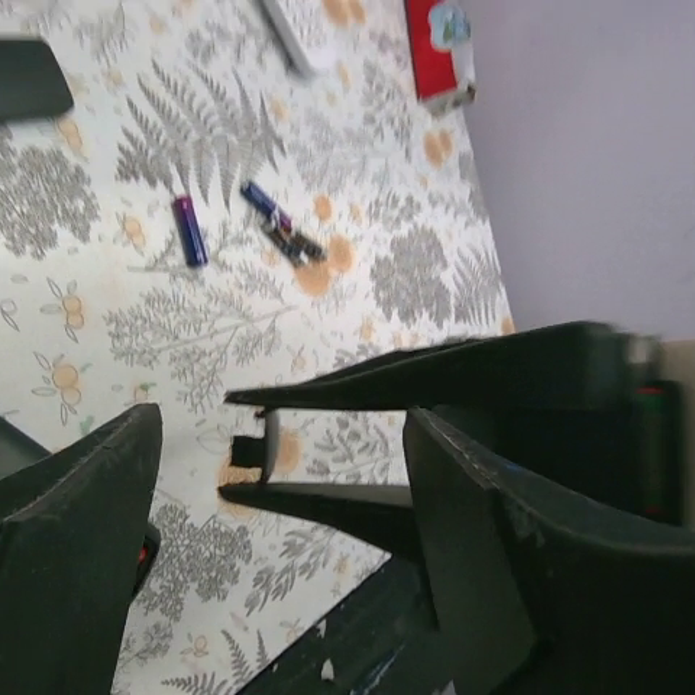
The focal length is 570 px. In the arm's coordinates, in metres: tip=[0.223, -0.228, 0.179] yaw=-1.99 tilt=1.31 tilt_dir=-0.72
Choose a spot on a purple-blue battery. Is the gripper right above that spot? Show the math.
Purple-blue battery: pixel (193, 245)
Where the gripper would land: (15, 461)
Error right in the picture ≈ 0.078 m
Error up in the picture ≈ 0.133 m
Picture right, in the arm's axes = (cos(yaw), sin(yaw)) = (cos(-1.99), sin(-1.99)) = (-0.407, -0.913)
Picture up, in the arm's axes = (-sin(yaw), cos(yaw)) = (0.913, -0.407)
Move = error right · picture right + error up · picture up = 0.078 · (-0.407, -0.913) + 0.133 · (0.913, -0.407) = (0.090, -0.125) m
New position = tip + move = (0.223, -0.228) + (0.090, -0.125) = (0.313, -0.353) m
Distance to move = √(0.090² + (-0.125)²) = 0.154 m
Lined up (within 0.02 m)? 0.154 ≥ 0.02, so no
